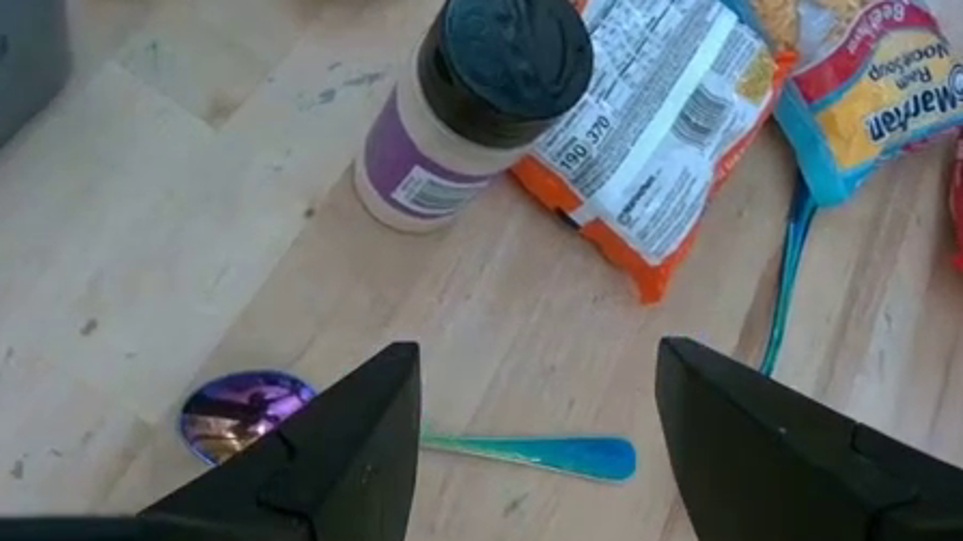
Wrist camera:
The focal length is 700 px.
From the camera's perspective, should a hand pushing the packet seen at x=623, y=169 sideways toward the gripper start on its right or left side?
[A] left
[B] right
[B] right
Suppose a depth sensor's output is colored so far things are bright and near things are dark. Which of the packet seen at x=623, y=169 or the jar shows up brighter?
[A] the jar
[B] the packet
[B] the packet
